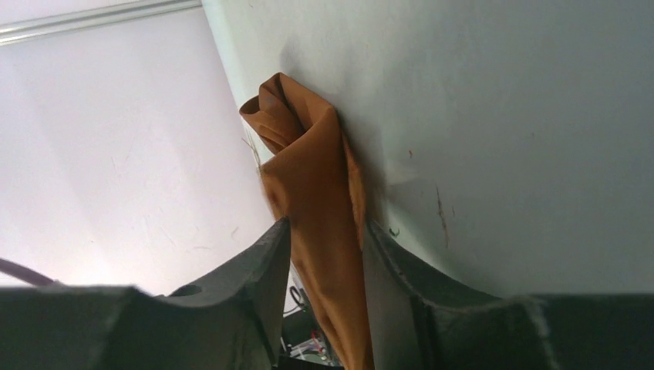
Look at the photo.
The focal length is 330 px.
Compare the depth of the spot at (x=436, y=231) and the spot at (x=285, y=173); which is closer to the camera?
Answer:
The spot at (x=436, y=231)
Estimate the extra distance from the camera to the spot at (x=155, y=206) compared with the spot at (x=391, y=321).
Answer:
31.3 inches
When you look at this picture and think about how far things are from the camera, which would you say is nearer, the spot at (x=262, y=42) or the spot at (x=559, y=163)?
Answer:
The spot at (x=559, y=163)
